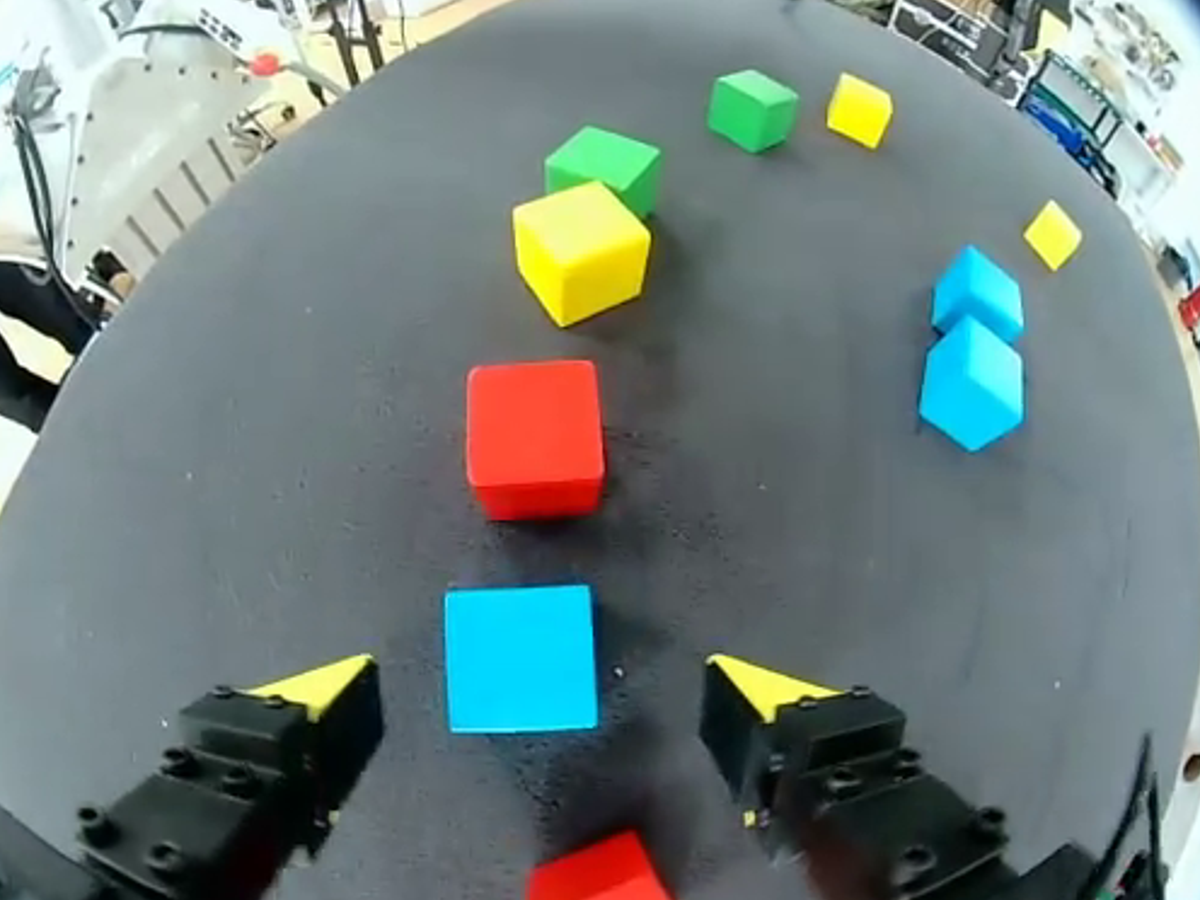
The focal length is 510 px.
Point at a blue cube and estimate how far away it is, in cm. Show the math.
Position in the image: (523, 659)
Opposite edges: (442, 662), (595, 657)
Size in pixels = sqrt((595 - 442)**2 + (662 - 657)**2) = 153 px
Actual size ~ 3.1 cm
Depth = focal length * actual size / size in pixels = 510 * 3.1 / 153 = 10.3 cm
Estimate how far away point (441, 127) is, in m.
0.20
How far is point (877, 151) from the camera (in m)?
0.20
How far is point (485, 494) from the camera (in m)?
0.12
